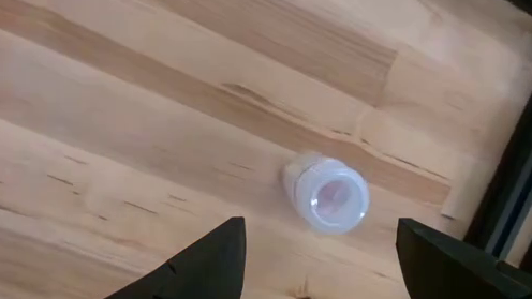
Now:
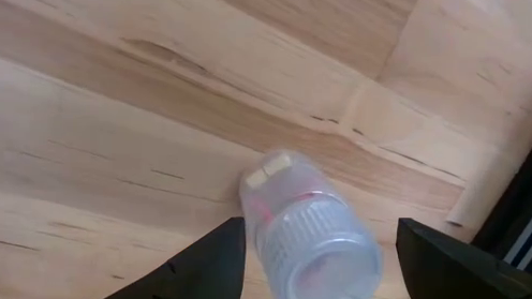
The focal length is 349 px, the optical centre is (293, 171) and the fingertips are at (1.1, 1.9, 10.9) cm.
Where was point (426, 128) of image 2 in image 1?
[415, 140]
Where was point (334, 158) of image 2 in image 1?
[349, 159]
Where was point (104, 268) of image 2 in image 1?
[195, 231]
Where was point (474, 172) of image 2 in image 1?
[457, 174]
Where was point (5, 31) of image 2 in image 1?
[164, 80]
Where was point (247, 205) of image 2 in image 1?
[288, 190]
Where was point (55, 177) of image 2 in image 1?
[175, 165]
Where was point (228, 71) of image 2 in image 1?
[280, 101]
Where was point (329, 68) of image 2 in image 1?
[343, 99]
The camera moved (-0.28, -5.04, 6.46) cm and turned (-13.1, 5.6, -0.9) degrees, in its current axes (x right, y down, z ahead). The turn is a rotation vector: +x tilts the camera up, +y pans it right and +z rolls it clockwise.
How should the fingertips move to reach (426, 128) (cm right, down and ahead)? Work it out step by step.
In image 1: (415, 140)
Lens distortion: small
With the camera's turn undone = (415, 140) rotated by (13.1, -5.6, 0.9) degrees = (384, 60)
Shift in y = 60 - 128 = -68 px
Pixels from centre = 60 - 171 = -111 px
Depth = (focal length · move down - pixels from centre · move ahead) / shift = (349 · (-5.04) - (-111) · 6.46) / (-68) = (-1758.96 - (-717.06)) / (-68) = -1041.9 / (-68) = 15.3 cm
Right of the camera = (x - centre x) · depth / focal length = (426 - 293) · 15.3 / 349 = 5.8 cm
Down from the camera = (y - centre y) · depth / focal length = (128 - 171) · 15.3 / 349 = -1.9 cm
From the fingertips = (right, down, depth) - fingertips = (5.8, -1.9, 15.3) - (1.1, 1.9, 10.9) = (4.7, -3.8, 4.4) cm
Is that point where the fingertips would close? no
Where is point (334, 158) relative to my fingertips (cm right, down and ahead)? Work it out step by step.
In image 1: (349, 159)
Lens distortion: small
With the camera's turn undone = (349, 159) rotated by (13.1, -5.6, 0.9) degrees = (316, 78)
Shift in y = 78 - 158 = -80 px
Pixels from centre = 78 - 171 = -93 px
Depth = (focal length · move down - pixels from centre · move ahead) / shift = (349 · (-5.04) - (-93) · 6.46) / (-80) = (-1758.96 - (-600.78)) / (-80) = -1158.18 / (-80) = 14.5 cm
Right of the camera = (x - centre x) · depth / focal length = (334 - 293) · 14.5 / 349 = 1.7 cm
Down from the camera = (y - centre y) · depth / focal length = (158 - 171) · 14.5 / 349 = -0.5 cm
From the fingertips = (right, down, depth) - fingertips = (1.7, -0.5, 14.5) - (1.1, 1.9, 10.9) = (0.6, -2.4, 3.6) cm
Is that point where the fingertips would close? no
